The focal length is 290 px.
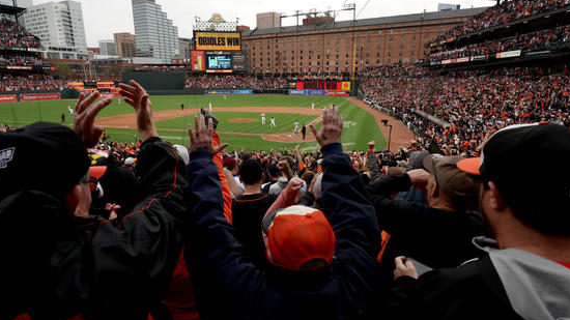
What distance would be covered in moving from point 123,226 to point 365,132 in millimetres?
27139

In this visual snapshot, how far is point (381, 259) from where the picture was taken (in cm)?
249

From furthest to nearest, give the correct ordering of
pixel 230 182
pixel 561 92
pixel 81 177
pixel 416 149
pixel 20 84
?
pixel 20 84 > pixel 561 92 > pixel 416 149 > pixel 230 182 > pixel 81 177

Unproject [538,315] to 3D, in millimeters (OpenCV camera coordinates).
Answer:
(924, 568, 1078)

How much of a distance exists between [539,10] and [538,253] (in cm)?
4305

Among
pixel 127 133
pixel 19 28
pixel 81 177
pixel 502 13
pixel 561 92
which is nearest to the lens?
pixel 81 177

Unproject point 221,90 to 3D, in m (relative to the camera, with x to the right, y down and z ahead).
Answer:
(-15.06, -16.33, 69.28)

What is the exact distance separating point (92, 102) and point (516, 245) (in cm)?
281

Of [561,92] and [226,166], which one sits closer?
[226,166]

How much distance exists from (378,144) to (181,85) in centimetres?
5851

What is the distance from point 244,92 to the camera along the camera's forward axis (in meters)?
69.6

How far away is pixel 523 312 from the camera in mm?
1098

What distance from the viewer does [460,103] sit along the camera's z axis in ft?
102

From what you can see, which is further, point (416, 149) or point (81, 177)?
point (416, 149)

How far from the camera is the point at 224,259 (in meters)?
1.81

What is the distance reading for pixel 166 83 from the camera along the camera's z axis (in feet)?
228

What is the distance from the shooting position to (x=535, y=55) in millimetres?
28550

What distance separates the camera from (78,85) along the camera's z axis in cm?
6372

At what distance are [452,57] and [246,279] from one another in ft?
168

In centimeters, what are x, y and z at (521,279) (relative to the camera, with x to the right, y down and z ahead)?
(91, 46, 114)

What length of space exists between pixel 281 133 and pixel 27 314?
26.8m

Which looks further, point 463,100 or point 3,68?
point 3,68

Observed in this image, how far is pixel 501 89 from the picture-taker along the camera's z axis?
29.5m
